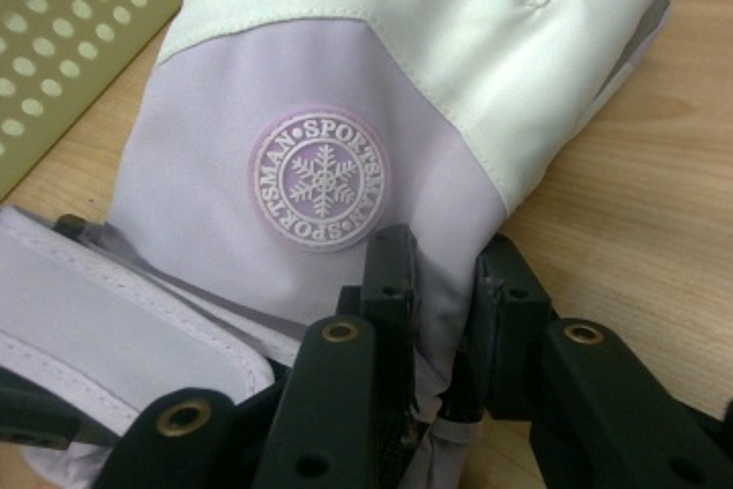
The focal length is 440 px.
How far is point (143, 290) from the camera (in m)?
0.09
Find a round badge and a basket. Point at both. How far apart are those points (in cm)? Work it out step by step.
Round badge: pixel (320, 182), depth ≈ 9.2 cm
Basket: pixel (33, 70), depth ≈ 23.9 cm
Difference across the image ≈ 19.8 cm
Depth difference = 23.9 - 9.2 = 14.7 cm
Total distance = sqrt(difference across the image^2 + depth difference^2) = sqrt(19.8^2 + 14.7^2) = 24.7 cm
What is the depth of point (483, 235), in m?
0.09
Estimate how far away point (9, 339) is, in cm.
7.8
